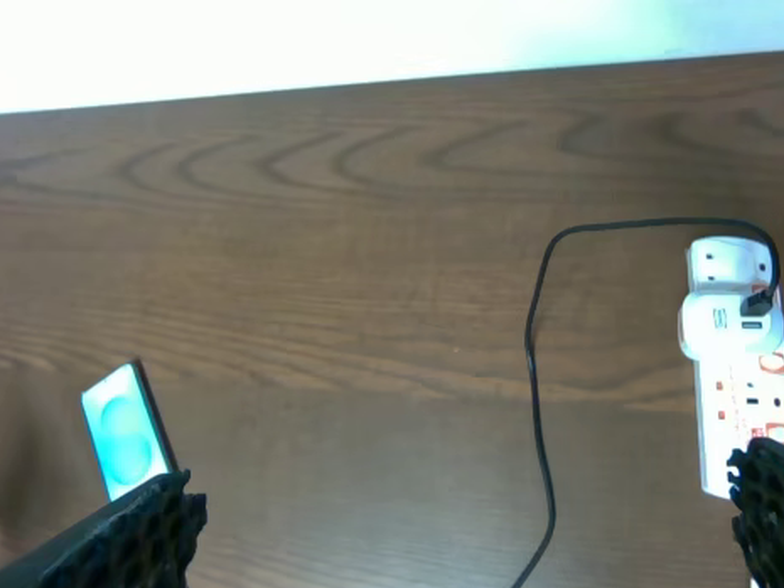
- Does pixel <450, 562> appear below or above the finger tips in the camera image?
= below
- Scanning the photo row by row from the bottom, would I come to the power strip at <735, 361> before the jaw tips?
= no
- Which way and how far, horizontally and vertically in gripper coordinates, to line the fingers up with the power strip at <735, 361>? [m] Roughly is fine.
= right: 0.22; down: 0.15
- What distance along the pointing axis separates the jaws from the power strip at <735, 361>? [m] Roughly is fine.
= 0.29
